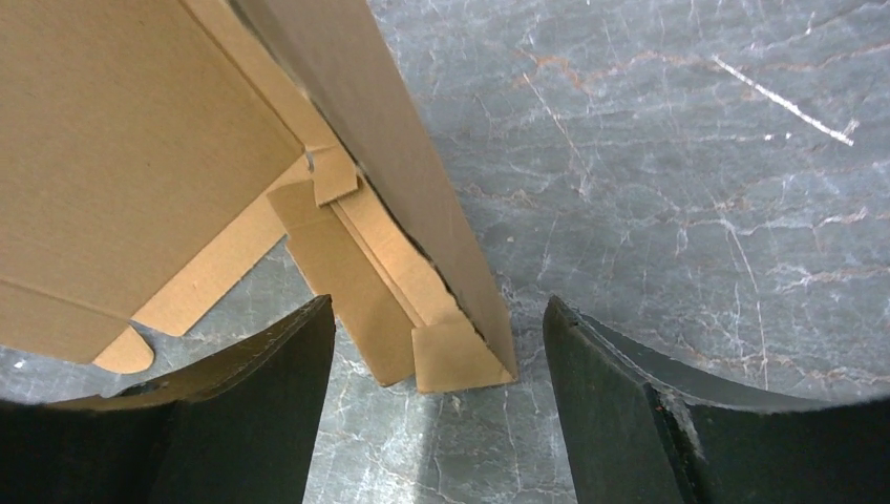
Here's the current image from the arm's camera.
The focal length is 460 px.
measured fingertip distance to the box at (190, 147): 14 centimetres.
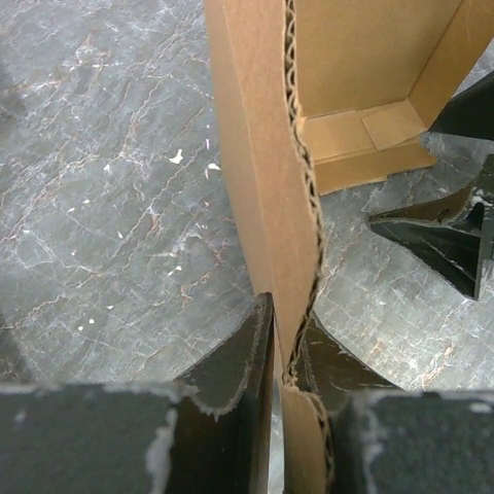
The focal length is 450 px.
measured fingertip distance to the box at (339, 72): 18 centimetres.
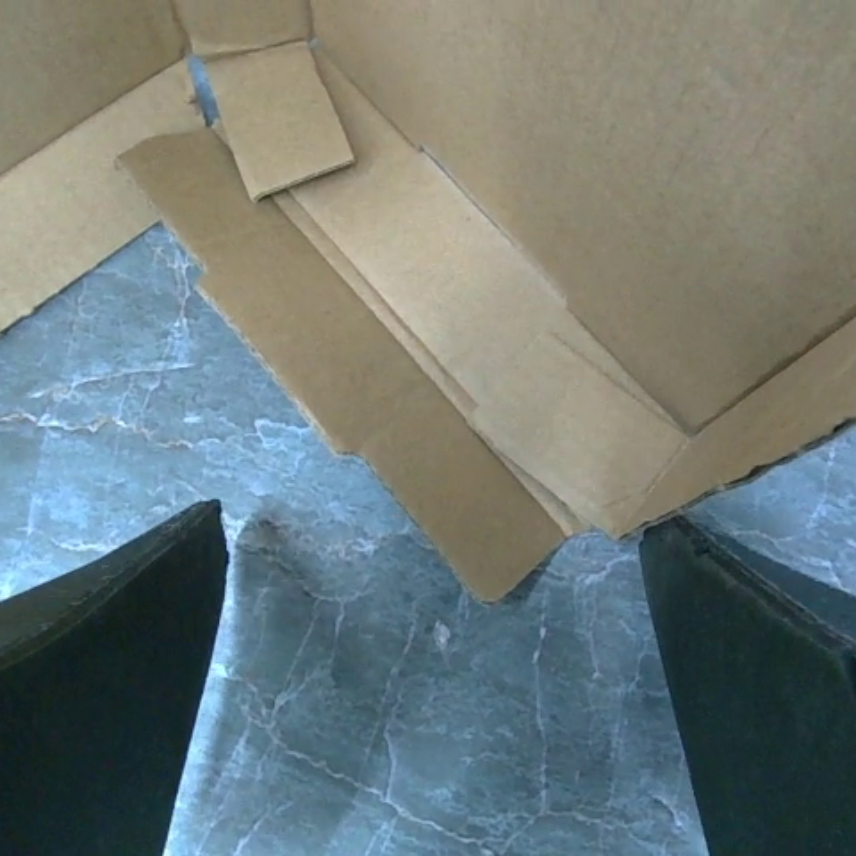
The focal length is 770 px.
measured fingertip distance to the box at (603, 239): 6 centimetres.
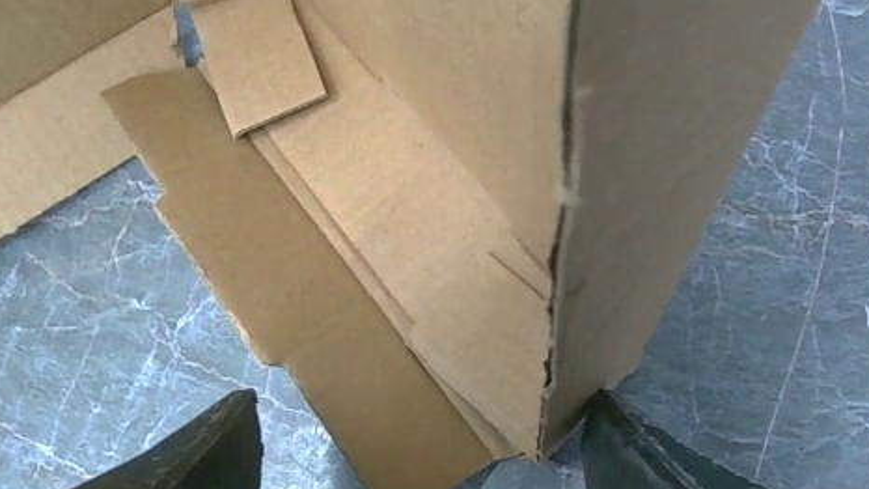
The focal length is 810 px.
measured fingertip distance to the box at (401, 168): 5 centimetres.
